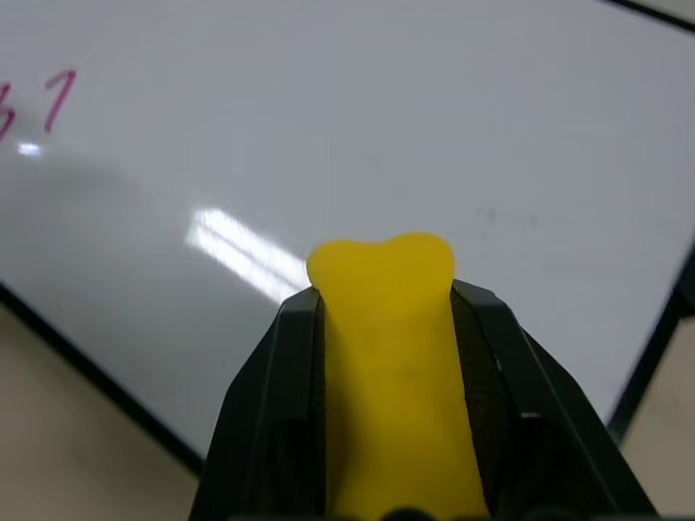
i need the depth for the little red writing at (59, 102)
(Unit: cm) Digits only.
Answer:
15.2
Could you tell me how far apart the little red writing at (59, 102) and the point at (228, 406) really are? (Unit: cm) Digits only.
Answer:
14.4
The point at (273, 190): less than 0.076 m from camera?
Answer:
no
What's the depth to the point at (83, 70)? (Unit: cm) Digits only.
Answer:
15.6
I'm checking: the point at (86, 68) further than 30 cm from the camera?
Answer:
no
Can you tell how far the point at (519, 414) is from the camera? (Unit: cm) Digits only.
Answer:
6.1
